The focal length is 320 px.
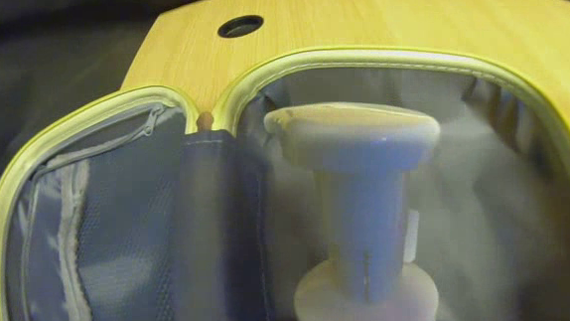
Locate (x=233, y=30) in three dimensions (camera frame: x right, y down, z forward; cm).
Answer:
(-7.7, -19.4, 38.5)

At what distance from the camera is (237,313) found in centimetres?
13.6

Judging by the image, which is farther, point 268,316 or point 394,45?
point 394,45

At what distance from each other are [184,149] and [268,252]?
0.296 feet

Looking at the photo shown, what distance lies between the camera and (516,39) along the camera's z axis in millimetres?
319

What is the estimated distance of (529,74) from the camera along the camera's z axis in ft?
0.913

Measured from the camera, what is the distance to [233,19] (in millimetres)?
401

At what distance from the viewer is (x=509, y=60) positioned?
293 millimetres

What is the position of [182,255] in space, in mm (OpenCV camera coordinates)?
(-55, 51, 151)

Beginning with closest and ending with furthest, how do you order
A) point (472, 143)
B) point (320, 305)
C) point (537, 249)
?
point (320, 305) < point (537, 249) < point (472, 143)

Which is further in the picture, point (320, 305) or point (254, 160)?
point (254, 160)

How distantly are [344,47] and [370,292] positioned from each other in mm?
199

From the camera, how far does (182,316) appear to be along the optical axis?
131mm

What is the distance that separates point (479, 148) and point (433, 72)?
7.4 cm

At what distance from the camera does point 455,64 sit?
0.199 metres

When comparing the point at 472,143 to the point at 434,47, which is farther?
the point at 434,47

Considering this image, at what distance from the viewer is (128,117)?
23.4cm

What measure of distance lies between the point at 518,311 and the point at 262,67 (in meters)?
0.257

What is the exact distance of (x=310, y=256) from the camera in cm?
18.8

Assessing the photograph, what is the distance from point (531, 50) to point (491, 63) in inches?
8.69

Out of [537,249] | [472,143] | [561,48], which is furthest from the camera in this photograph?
[561,48]

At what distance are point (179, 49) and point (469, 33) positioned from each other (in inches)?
14.35

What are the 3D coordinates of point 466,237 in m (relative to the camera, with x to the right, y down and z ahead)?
(0.115, 0.053, 0.174)
